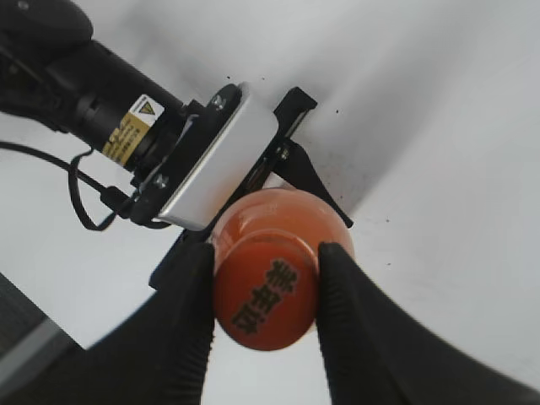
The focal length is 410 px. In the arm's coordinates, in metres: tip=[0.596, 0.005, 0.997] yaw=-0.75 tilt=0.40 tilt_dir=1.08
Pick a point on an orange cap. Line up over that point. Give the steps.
Orange cap: at (267, 295)
Spot straight below the gripper: (267, 274)
Gap right in the picture ≈ 0.001 m
Gap up in the picture ≈ -0.001 m
Picture right, in the arm's axes = (cos(yaw), sin(yaw)) = (cos(-0.75), sin(-0.75)) = (0.732, -0.682)
Picture up, in the arm's axes = (-sin(yaw), cos(yaw)) = (0.682, 0.732)
Move = gap right * picture right + gap up * picture up = 0.001 * (0.732, -0.682) + (-0.001) * (0.682, 0.732) = (0.000, -0.001) m
Target = tip + move = (0.596, 0.005) + (0.000, -0.001) = (0.596, 0.004) m
Distance to move = sqrt(0.000^2 + (-0.001)^2) = 0.001 m
Lined up already (within 0.02 m)? 0.001 < 0.02, so yes
